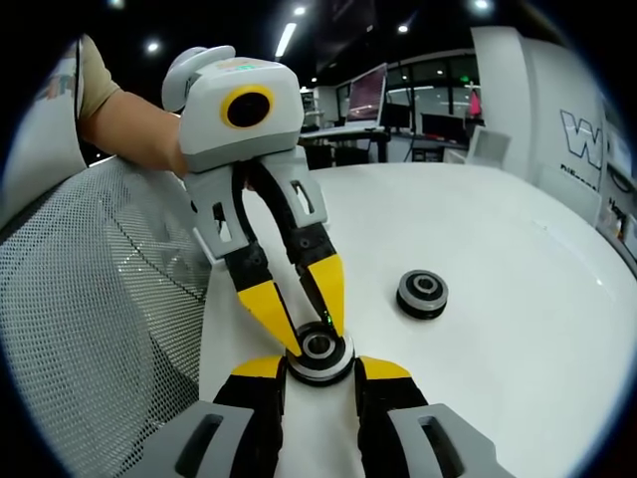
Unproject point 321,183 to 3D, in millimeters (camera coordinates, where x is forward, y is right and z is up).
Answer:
(440, 1, 151)

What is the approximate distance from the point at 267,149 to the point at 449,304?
185 millimetres

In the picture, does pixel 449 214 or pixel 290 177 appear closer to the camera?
pixel 290 177

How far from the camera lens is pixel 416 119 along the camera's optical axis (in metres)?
3.142

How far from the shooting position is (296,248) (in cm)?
12.0

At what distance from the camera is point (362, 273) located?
19.7 centimetres

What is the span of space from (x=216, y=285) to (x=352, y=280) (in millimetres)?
136

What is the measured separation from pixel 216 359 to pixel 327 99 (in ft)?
18.064

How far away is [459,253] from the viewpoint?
0.208 meters

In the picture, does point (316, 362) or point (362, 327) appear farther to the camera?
point (362, 327)

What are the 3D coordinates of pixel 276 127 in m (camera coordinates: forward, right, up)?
(0.107, -0.027, 0.074)

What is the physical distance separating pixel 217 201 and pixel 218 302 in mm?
105

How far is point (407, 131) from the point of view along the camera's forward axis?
224.4 centimetres

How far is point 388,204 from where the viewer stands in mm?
327

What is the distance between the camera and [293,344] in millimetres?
107

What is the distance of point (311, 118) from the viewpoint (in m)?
3.342

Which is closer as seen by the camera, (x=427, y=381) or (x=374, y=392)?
(x=374, y=392)

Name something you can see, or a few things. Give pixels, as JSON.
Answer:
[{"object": "dark rubber ring", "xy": [302, 359]}]
